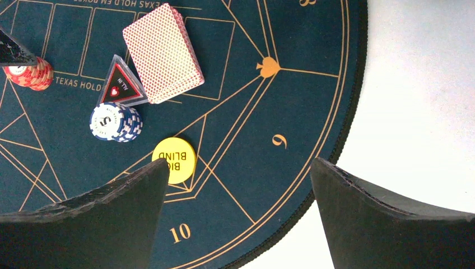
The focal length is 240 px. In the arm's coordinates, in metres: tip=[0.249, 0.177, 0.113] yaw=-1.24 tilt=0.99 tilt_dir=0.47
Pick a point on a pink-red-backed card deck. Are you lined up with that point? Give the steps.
Pink-red-backed card deck: at (155, 36)
Spot straight below the gripper: (261, 161)
Offset right in the picture ≈ -0.110 m
Offset up in the picture ≈ 0.137 m
Picture right, in the arm's axes = (cos(yaw), sin(yaw)) = (cos(-1.24), sin(-1.24)) = (0.325, -0.946)
Picture up, in the arm's axes = (-sin(yaw), cos(yaw)) = (0.946, 0.325)
Move = offset right × picture right + offset up × picture up = -0.110 × (0.325, -0.946) + 0.137 × (0.946, 0.325) = (0.094, 0.149) m
Goal = tip + move = (0.249, 0.177) + (0.094, 0.149) = (0.343, 0.326) m
Distance to move = √(0.094² + 0.149²) = 0.176 m
Lined up (within 0.02 m)? 0.176 ≥ 0.02, so no
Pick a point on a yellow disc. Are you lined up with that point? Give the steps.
Yellow disc: at (173, 149)
Spot straight below the gripper: (261, 161)
Offset right in the picture ≈ -0.095 m
Offset up in the picture ≈ 0.014 m
Picture right, in the arm's axes = (cos(yaw), sin(yaw)) = (cos(-1.24), sin(-1.24)) = (0.325, -0.946)
Picture up, in the arm's axes = (-sin(yaw), cos(yaw)) = (0.946, 0.325)
Move = offset right × picture right + offset up × picture up = -0.095 × (0.325, -0.946) + 0.014 × (0.946, 0.325) = (-0.018, 0.094) m
Goal = tip + move = (0.249, 0.177) + (-0.018, 0.094) = (0.231, 0.271) m
Distance to move = √((-0.018)² + 0.094²) = 0.096 m
Lined up (within 0.02 m)? 0.096 ≥ 0.02, so no
